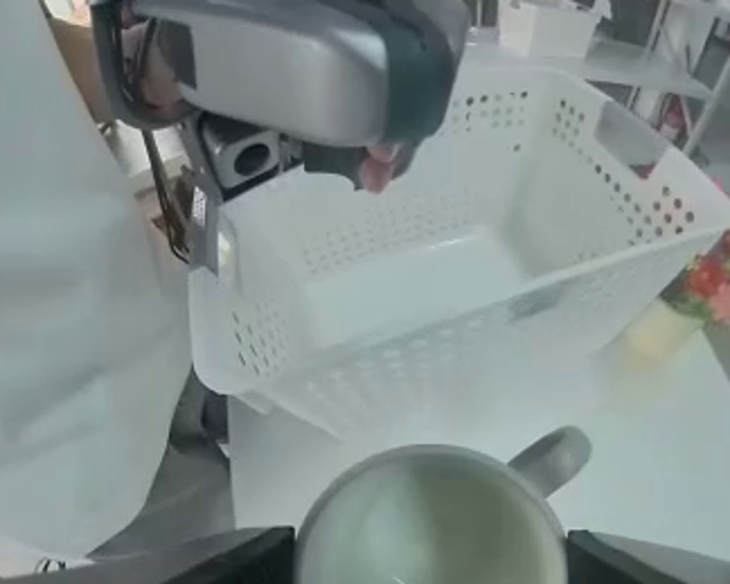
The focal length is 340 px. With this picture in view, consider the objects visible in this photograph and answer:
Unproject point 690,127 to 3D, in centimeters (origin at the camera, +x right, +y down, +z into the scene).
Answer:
(186.9, -112.9, 145.8)

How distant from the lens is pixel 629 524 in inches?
8.78

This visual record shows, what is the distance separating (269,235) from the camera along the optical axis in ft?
1.282

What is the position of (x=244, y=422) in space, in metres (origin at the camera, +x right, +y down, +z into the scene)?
(-0.140, 0.141, 0.361)

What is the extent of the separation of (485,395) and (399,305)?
157 millimetres

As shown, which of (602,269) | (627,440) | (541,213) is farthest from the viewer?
(541,213)

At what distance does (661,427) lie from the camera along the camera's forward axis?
271 mm

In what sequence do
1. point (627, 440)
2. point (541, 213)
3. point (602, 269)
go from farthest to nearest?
1. point (541, 213)
2. point (627, 440)
3. point (602, 269)

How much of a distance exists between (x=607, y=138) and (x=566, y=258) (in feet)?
0.483

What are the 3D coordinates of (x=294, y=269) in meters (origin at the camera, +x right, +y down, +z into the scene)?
(-0.090, -0.030, 0.443)

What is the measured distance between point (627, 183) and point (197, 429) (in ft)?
1.702

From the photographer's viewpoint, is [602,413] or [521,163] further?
[521,163]

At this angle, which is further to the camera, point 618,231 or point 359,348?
point 618,231

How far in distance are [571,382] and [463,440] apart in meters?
0.143

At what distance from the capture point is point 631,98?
1.883m

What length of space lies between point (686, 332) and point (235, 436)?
0.524 metres

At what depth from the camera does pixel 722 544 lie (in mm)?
174

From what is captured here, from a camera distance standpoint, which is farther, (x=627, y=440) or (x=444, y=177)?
(x=444, y=177)

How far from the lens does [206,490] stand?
322 millimetres

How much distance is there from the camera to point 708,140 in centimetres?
185.1

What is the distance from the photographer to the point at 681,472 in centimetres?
23.6

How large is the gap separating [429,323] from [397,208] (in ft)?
0.928

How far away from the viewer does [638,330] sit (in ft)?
1.039
